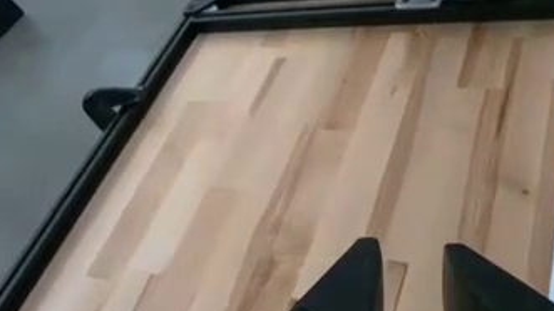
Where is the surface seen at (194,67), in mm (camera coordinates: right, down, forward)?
(-96, -106, 686)

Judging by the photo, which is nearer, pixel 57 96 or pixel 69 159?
pixel 69 159

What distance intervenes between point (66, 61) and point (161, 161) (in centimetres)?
230.3

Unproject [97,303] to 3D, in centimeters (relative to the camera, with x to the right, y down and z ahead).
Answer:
(-15.8, 13.4, 51.4)

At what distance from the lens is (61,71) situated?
2.660m

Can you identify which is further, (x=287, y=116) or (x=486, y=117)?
(x=287, y=116)

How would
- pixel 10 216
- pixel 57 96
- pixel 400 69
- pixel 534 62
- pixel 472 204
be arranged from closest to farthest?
pixel 472 204, pixel 534 62, pixel 400 69, pixel 10 216, pixel 57 96

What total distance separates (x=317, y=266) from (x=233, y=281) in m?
0.075

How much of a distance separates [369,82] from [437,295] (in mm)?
244

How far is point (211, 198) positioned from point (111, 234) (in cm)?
10.9

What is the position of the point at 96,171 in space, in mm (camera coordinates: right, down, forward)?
(-190, 18, 620)

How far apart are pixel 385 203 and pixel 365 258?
367 mm

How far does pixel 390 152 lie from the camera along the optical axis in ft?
1.577

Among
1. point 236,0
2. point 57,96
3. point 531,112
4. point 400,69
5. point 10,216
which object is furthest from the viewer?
point 57,96

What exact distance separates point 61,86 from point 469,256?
268.5 centimetres

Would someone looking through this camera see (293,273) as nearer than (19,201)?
Yes

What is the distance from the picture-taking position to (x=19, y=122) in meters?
2.519

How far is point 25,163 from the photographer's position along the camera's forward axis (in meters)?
2.312

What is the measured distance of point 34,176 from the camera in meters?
2.231

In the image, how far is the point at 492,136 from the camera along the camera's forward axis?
44.6 centimetres

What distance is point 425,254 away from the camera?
405 mm

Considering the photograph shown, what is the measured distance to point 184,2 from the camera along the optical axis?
261.4 cm

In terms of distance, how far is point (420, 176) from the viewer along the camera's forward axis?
1.481 feet
